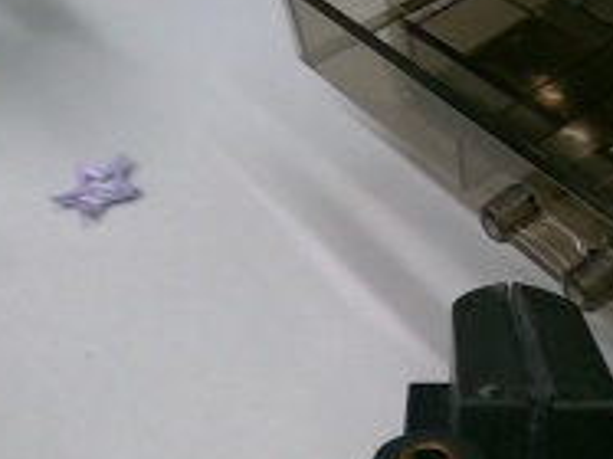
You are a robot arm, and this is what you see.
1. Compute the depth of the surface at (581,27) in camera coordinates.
17.7 centimetres
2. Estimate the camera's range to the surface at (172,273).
24.0 centimetres
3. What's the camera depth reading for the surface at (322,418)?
19.2 centimetres
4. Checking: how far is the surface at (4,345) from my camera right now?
23.8 centimetres
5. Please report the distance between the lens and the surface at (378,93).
19.1 centimetres
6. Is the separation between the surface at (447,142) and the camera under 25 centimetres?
yes
